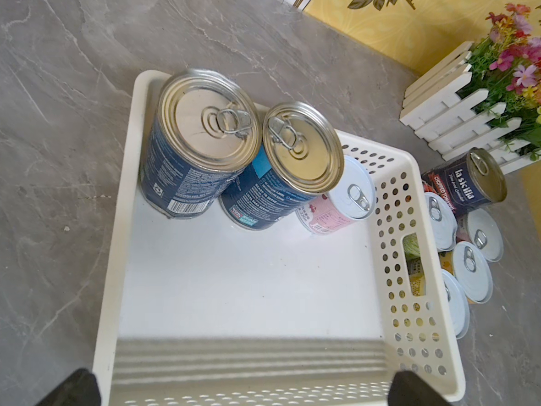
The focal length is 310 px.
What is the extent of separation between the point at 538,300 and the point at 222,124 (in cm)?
67.5

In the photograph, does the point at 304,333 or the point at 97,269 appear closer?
the point at 97,269

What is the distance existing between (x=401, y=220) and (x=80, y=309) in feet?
1.23

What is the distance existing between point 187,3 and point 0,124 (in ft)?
0.93

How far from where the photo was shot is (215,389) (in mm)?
275

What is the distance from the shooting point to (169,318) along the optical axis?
27.6 centimetres

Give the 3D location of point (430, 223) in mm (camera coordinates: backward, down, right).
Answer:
(-391, 24, 189)

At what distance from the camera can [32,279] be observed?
9.15 inches

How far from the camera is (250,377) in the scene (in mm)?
296

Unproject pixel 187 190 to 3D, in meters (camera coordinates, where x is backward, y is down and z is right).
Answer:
(-0.251, -0.010, -0.070)

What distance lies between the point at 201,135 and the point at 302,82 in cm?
30.0

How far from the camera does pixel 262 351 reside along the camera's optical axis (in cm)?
31.1

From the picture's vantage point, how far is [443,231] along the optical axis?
428 mm

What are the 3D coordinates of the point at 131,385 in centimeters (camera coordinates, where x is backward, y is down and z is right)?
(-24.3, 14.4, -11.8)

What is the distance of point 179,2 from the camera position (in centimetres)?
41.6

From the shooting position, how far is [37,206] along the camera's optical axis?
0.25 meters

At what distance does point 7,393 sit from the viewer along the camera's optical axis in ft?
0.67

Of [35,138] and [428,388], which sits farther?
[35,138]

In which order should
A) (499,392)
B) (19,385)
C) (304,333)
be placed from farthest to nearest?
(499,392) → (304,333) → (19,385)

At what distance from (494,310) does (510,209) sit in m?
0.24

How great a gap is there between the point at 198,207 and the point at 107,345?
138 mm

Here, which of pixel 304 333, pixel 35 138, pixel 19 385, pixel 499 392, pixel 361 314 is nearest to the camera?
pixel 19 385

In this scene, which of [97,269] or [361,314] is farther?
[361,314]
